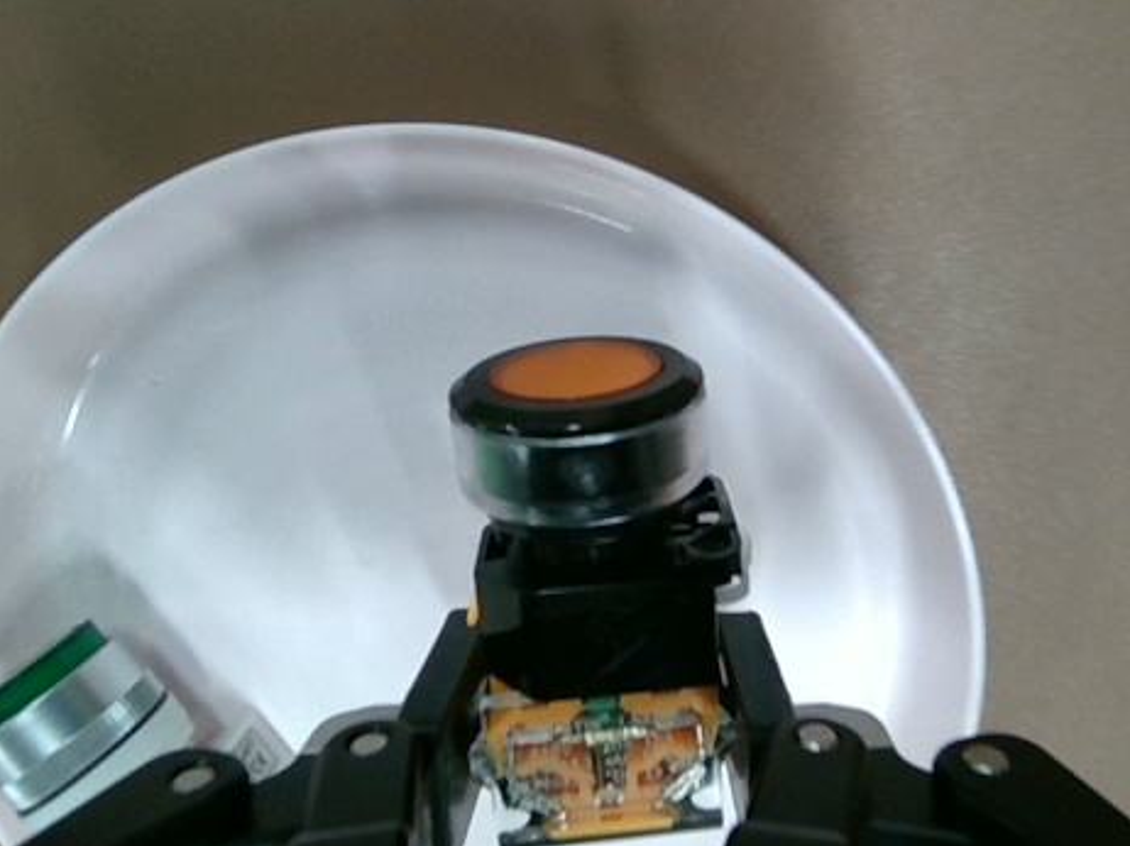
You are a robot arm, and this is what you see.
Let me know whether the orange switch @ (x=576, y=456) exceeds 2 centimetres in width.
yes
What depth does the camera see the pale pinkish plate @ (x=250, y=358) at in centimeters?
Seen from the camera, the pale pinkish plate @ (x=250, y=358) lies at a depth of 16.9 centimetres.
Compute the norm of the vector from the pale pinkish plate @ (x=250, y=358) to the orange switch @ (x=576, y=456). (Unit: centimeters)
Measured in 3D, the distance from the pale pinkish plate @ (x=250, y=358) to the orange switch @ (x=576, y=456) is 8.0 centimetres.
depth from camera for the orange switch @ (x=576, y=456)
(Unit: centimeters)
The estimated depth of the orange switch @ (x=576, y=456) from the camera is 12.0 centimetres.
